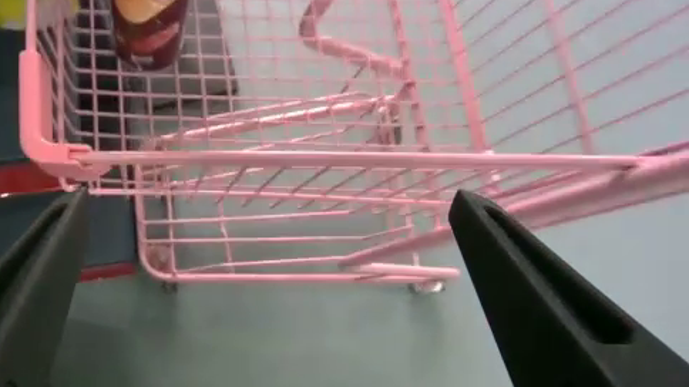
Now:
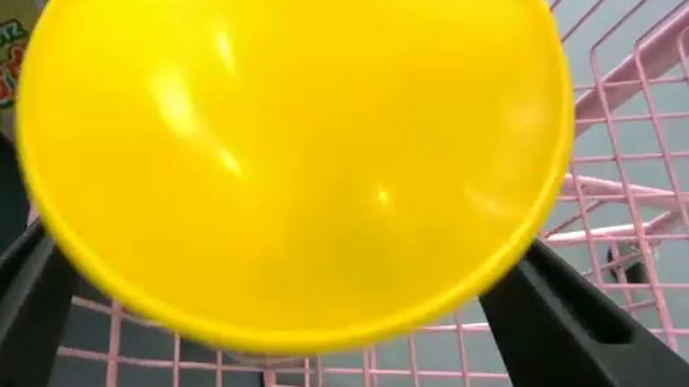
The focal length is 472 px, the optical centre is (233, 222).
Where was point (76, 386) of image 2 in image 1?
[4, 143]
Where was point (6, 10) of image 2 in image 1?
out of view
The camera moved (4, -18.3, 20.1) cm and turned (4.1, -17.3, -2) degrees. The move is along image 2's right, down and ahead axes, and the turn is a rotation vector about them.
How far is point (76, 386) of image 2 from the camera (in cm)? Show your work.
In image 1: (4, 143)
Lens distortion: small
Corrected for the turn = (4, 143) rotated by (-4.1, 17.3, 2) degrees = (165, 178)
Disparity in y = 178 − 386 = -208 px
Pixels from centre = 178 − 222 = -44 px
Depth = (focal length × move down − pixels from centre × move ahead) / disparity = (472 × (-18.3) − (-44) × 20.1) / (-208) = (-8637.6 − (-884.4)) / (-208) = -7753.2 / (-208) = 37.3 cm
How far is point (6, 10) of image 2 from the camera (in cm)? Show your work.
In image 1: out of view, so can't triangulate
Depth ≈ 27.1 cm
